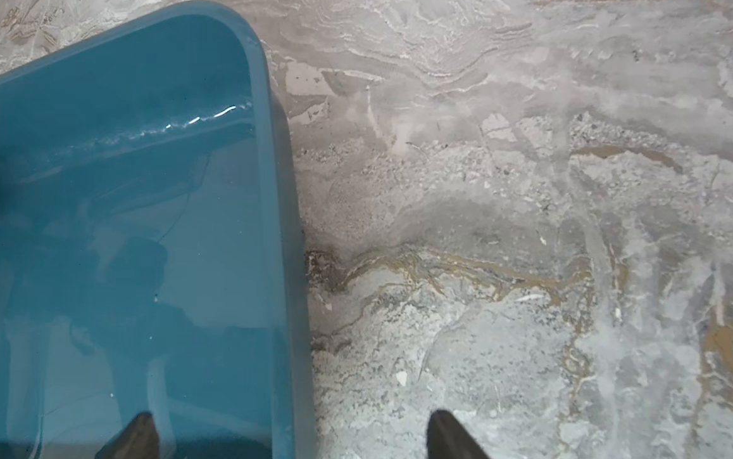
If I'm looking through this camera, how far away is pixel (673, 263)? I need it in centimetres. A rough figure will do.
Answer: About 19 centimetres
farther from camera: pixel (702, 38) than pixel (52, 308)? Reply YES or NO.
Answer: NO
Is the gap between the camera and pixel (398, 115) smaller than 10 centimetres? Reply YES or NO.
Answer: NO
